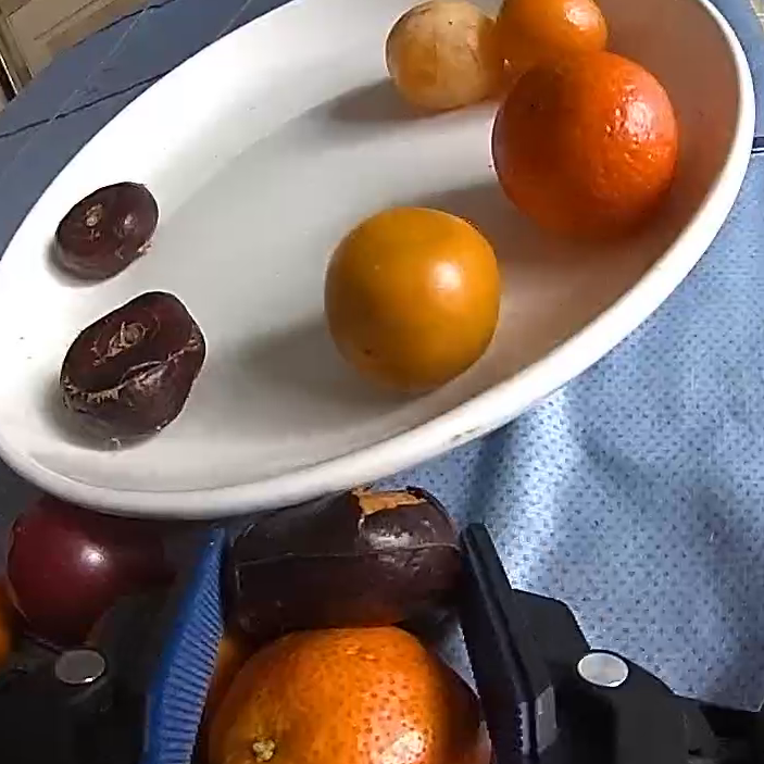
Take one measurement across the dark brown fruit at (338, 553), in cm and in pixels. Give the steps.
Physical span ≈ 2.1 cm
Opposite edges: (331, 497), (347, 626)
Span in pixels = √((347 - 331)² + (626 - 497)²) = 130 px
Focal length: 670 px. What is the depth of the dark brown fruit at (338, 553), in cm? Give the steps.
Depth = focal length × physical span / span in pixels = 670 × 2.1 / 130 = 10.8 cm
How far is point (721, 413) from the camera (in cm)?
12.3
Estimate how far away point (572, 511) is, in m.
0.13
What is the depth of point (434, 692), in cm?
9.0
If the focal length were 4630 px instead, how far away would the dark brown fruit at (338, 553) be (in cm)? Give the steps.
Depth = focal length × physical span / span in pixels = 4630 × 2.1 / 130 = 74.8 cm
